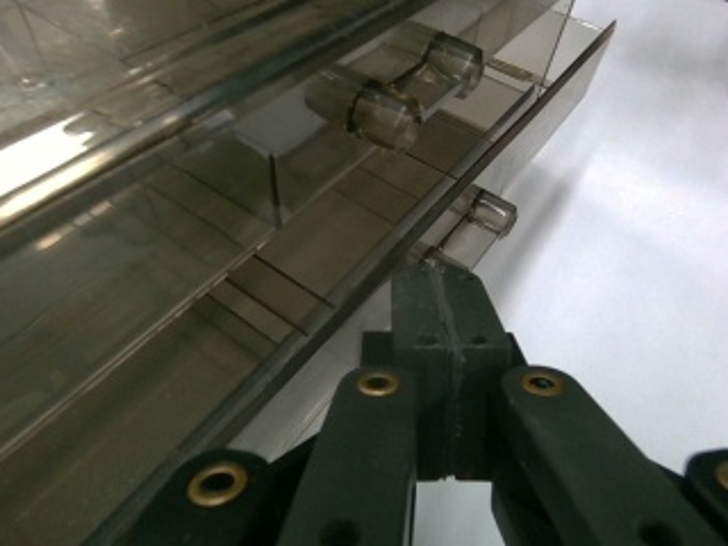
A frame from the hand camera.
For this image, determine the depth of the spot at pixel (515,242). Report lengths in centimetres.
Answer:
Its depth is about 19.3 centimetres.
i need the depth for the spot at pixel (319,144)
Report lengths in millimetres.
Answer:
About 88 millimetres from the camera.
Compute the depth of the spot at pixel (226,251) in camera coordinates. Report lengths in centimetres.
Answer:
Estimated at 8.3 centimetres.
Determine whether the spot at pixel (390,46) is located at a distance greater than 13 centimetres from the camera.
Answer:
no
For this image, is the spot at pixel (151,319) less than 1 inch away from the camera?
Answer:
no
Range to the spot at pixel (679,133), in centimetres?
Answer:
The spot at pixel (679,133) sits about 24.9 centimetres away.
